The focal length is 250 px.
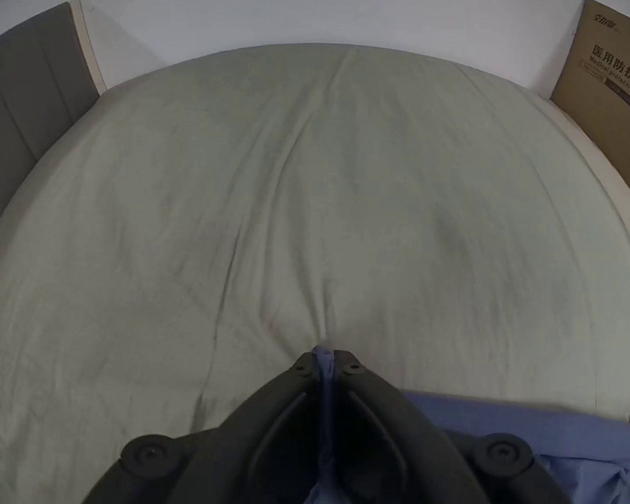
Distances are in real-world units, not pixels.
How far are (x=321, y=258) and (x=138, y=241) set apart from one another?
5.17 inches

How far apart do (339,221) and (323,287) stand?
1.84 inches

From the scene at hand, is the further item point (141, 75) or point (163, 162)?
point (141, 75)

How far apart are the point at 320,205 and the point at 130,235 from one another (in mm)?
143

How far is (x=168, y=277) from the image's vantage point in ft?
0.443

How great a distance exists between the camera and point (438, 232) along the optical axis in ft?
0.499

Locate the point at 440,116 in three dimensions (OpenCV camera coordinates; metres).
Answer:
(0.151, -0.166, 0.248)

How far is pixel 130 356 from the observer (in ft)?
0.354

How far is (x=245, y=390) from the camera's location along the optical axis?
0.103m

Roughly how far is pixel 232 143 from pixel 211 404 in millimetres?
207

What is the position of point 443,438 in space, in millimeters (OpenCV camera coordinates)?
(34, 50, 48)

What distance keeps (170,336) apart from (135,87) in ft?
2.004

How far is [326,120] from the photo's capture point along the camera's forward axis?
0.229 meters

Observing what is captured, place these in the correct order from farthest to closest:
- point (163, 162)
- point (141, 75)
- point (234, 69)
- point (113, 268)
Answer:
point (141, 75)
point (234, 69)
point (163, 162)
point (113, 268)

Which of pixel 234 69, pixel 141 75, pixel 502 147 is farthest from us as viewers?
pixel 141 75

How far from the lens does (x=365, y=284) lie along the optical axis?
133 mm

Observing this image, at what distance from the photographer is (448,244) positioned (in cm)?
14.7

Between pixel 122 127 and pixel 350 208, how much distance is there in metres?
0.356

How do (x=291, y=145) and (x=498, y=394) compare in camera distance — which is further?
(x=291, y=145)

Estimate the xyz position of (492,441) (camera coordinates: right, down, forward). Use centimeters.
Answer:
(5.0, 5.4, 4.4)

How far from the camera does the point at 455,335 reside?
11.6 cm

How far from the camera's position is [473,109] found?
0.277 metres

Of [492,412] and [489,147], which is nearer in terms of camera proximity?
[492,412]
